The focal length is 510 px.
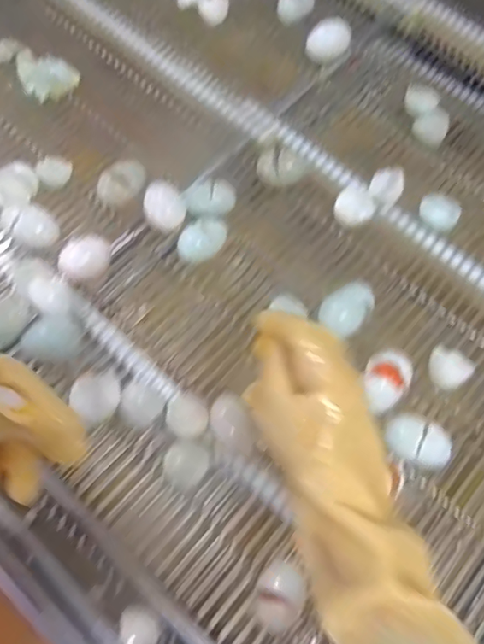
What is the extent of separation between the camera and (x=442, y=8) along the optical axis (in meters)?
0.74

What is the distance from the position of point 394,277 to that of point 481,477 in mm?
225

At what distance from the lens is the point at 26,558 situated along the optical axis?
1.334 feet

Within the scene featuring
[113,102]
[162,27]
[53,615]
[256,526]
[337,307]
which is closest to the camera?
[53,615]

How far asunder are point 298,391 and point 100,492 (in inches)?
9.31

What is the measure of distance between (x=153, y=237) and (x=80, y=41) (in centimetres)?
48.3

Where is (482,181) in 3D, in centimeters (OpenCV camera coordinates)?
(29.5, -17.2, 62.7)

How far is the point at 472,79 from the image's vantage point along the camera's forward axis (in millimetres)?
699

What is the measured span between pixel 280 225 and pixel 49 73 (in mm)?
353

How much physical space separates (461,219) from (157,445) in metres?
0.42

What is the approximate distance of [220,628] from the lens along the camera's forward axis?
17.15 inches

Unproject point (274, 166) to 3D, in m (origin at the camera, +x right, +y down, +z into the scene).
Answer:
(0.038, -0.180, 0.594)

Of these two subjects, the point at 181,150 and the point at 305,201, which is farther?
the point at 181,150

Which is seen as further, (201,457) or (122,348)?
(122,348)

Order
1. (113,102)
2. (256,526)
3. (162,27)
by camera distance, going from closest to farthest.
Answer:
1. (256,526)
2. (162,27)
3. (113,102)

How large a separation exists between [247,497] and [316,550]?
166mm

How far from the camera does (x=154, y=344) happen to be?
1.809 ft

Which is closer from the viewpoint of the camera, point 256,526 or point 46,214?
point 256,526

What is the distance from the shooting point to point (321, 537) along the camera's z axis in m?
0.32

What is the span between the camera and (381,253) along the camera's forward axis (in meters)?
0.59

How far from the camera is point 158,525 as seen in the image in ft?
1.53

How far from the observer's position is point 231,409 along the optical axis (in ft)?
1.59

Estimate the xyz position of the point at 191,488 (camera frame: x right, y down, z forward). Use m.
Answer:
(-0.046, 0.155, 0.475)
